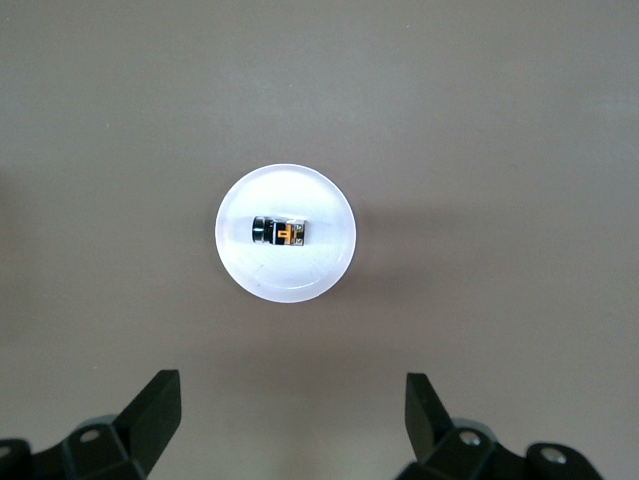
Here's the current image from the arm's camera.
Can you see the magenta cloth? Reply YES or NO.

NO.

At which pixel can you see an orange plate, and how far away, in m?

Not in view.

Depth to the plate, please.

Approximately 0.538 metres.

